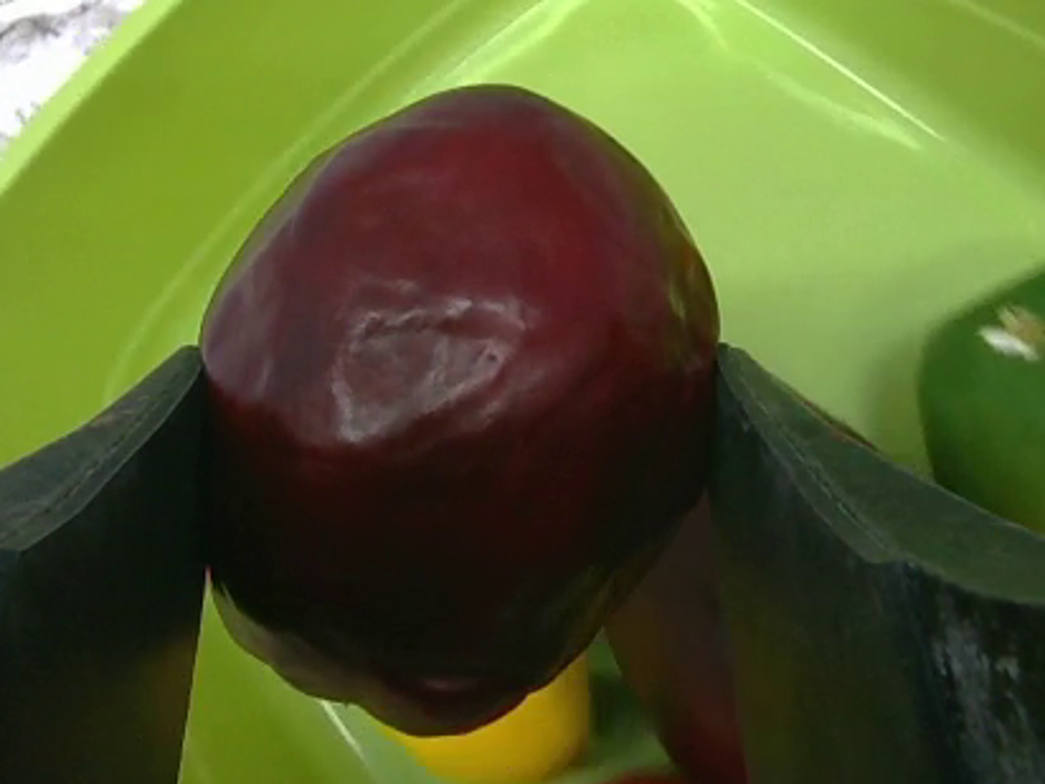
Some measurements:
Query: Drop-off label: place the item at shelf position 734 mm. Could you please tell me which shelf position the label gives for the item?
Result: The label gives a shelf position of 734 mm.
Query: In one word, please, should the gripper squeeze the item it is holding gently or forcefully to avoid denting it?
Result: Gently
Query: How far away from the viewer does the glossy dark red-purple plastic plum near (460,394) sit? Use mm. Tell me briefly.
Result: Close to 106 millimeters.
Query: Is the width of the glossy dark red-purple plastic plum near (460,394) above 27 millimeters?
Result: Yes
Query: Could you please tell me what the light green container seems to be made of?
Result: Smooth, glossy plastic
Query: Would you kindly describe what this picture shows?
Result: A dark gripper holds a shiny dark red, rounded fruit-like object above a light green container with green, yellow and red items in it.
